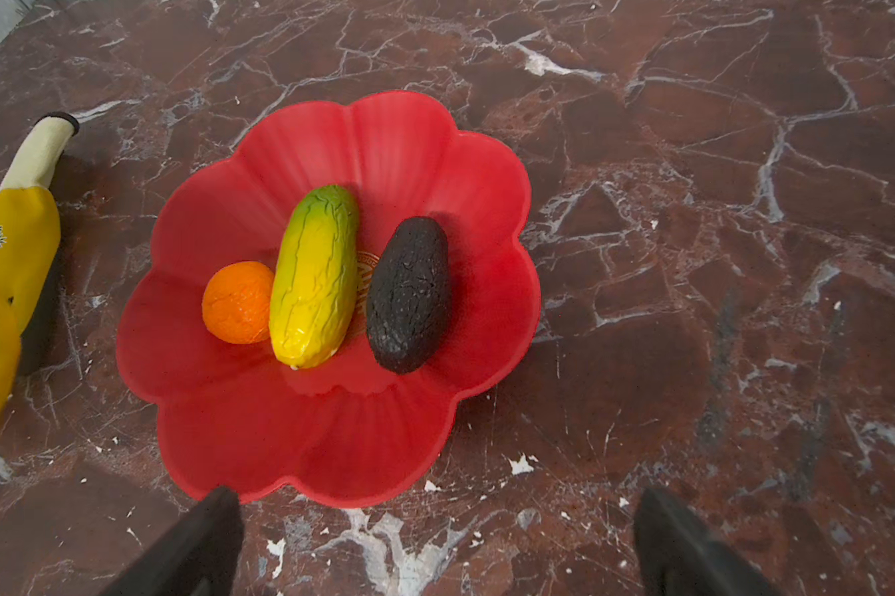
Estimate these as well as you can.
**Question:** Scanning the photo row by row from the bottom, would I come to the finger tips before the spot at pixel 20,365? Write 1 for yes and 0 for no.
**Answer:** 1.

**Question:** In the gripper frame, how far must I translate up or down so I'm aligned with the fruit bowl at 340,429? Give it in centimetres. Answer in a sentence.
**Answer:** The gripper's vertical error to the fruit bowl at 340,429, expressed in its own frame, is 10.9 cm down.

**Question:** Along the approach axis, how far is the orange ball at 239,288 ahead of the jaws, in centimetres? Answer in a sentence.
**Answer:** The approach-axis offset between the TCP and the orange ball at 239,288 is 17.4 cm.

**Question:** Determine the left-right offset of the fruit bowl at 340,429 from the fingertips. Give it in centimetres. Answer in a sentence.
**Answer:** The side-to-side move that centers the gripper on the fruit bowl at 340,429 is 4.9 cm left.

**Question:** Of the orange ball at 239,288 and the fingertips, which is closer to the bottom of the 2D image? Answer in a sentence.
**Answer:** The fingertips are closer to the bottom edge than the orange ball at 239,288.

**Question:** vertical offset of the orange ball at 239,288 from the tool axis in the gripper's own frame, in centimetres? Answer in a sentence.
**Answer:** The gripper's vertical error to the orange ball at 239,288, expressed in its own frame, is 5.5 cm down.

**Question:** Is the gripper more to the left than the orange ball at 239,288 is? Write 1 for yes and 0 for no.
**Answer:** 0

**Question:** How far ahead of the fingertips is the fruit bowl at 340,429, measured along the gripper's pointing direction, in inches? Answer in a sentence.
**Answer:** The approach-axis offset between the TCP and the fruit bowl at 340,429 is 4.8 in.

